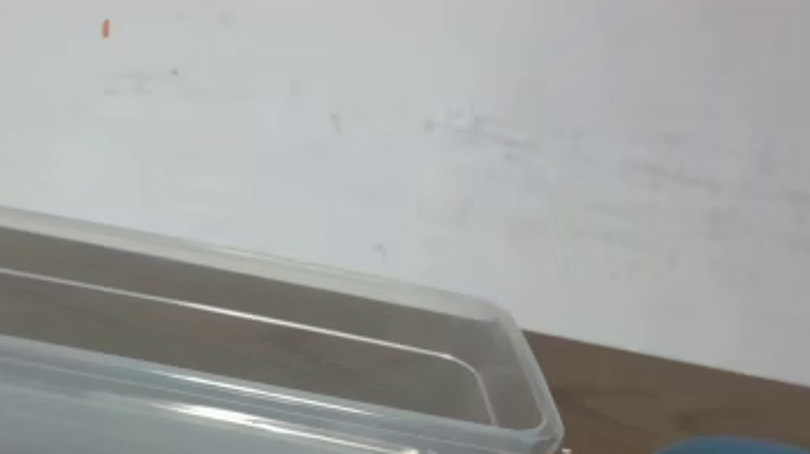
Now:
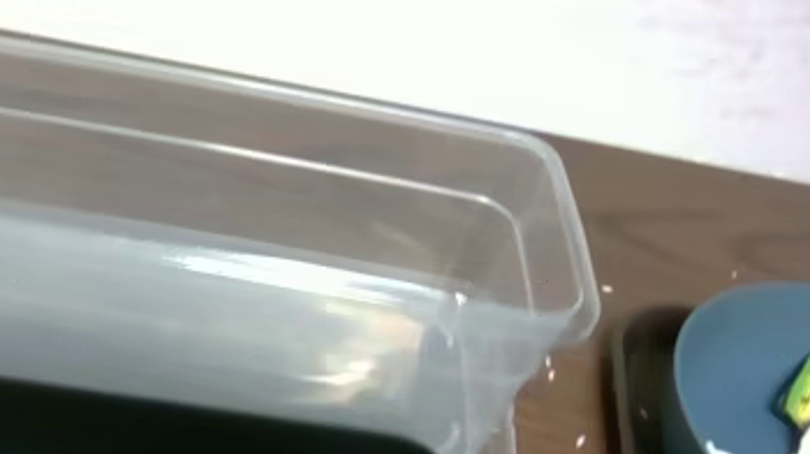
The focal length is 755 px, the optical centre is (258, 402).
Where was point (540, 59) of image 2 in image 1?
[486, 261]
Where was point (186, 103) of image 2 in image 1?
[179, 269]
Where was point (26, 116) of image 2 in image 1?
[33, 279]
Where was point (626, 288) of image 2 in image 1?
[583, 448]
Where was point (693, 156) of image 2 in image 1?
[628, 346]
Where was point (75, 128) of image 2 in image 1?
[76, 289]
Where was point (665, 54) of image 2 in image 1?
[593, 259]
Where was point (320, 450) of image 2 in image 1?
out of view
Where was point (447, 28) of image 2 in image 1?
[404, 235]
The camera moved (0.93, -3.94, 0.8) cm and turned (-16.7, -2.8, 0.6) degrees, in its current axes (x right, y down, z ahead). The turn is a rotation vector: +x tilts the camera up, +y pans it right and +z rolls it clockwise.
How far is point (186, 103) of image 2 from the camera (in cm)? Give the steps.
Same point in image 1: (179, 269)
Lens distortion: small
Without the rotation = (179, 269) rotated by (16.7, 2.8, -0.6) degrees = (208, 24)
Shift in y = 24 − 103 = -79 px
Pixels from centre = 24 − 402 = -378 px
Depth = (focal length × move down − pixels from centre × move ahead) / shift = (755 × (-3.94) − (-378) × 0.8) / (-79) = (-2974.7 − (-302.4)) / (-79) = -2672.3 / (-79) = 33.8 cm
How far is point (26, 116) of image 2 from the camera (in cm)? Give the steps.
Same point in image 1: (33, 279)
Lens distortion: small
Without the rotation = (33, 279) rotated by (16.7, 2.8, -0.6) degrees = (51, 41)
Shift in y = 41 − 116 = -75 px
Pixels from centre = 41 − 402 = -361 px
Depth = (focal length × move down − pixels from centre × move ahead) / shift = (755 × (-3.94) − (-361) × 0.8) / (-75) = (-2974.7 − (-288.8)) / (-75) = -2685.9 / (-75) = 35.8 cm
